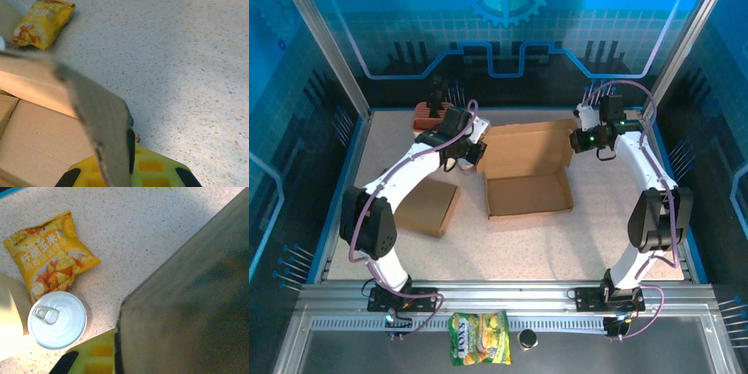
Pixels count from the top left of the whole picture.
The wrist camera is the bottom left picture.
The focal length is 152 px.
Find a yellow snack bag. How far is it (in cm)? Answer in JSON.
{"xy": [48, 253], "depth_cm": 24.8}
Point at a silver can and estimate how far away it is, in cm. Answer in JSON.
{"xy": [57, 319], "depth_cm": 19.7}
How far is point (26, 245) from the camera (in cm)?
25.3
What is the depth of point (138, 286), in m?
0.28
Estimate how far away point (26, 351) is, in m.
0.24
